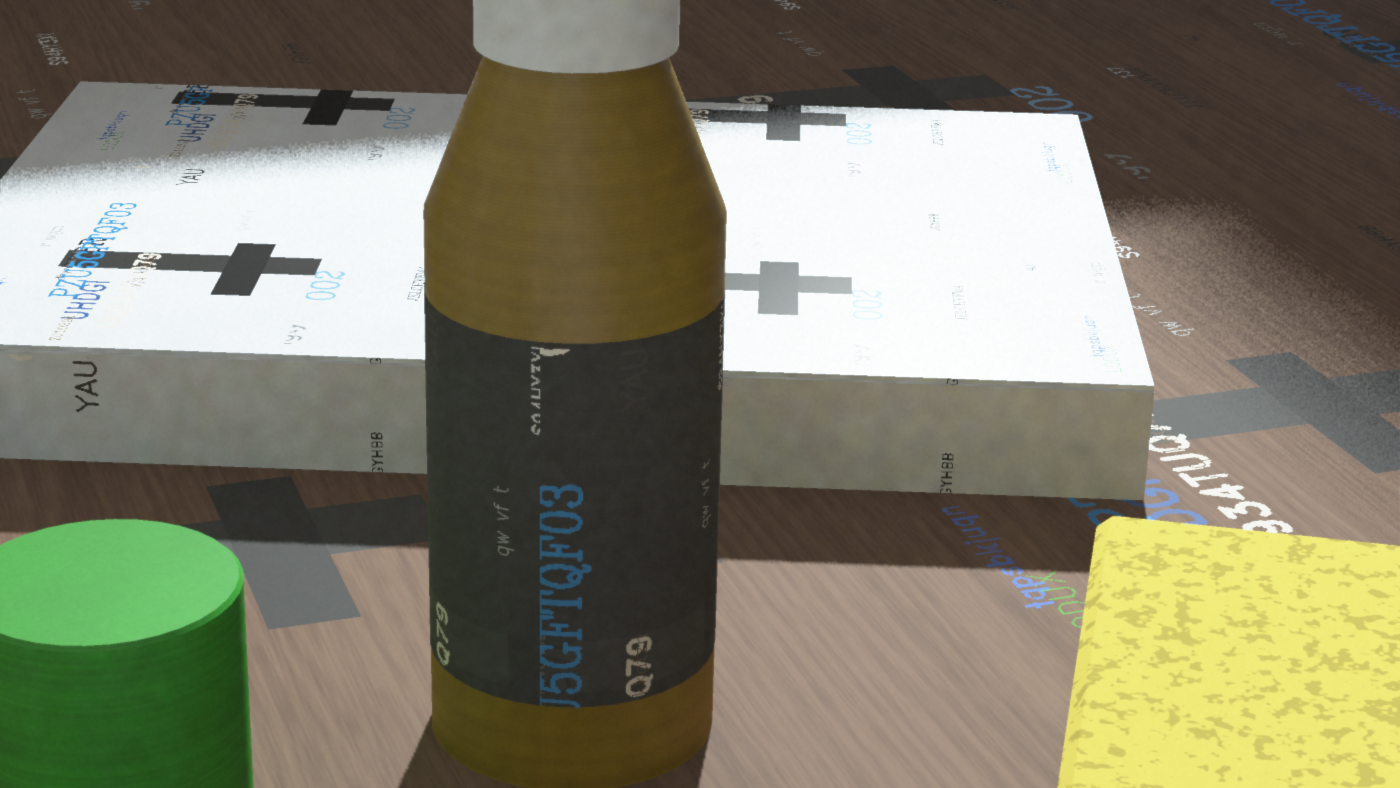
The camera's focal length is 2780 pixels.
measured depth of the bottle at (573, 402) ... 405 mm
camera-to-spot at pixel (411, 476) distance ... 534 mm
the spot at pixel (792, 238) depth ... 592 mm
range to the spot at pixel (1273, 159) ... 721 mm
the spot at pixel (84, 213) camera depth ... 596 mm
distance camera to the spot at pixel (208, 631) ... 385 mm
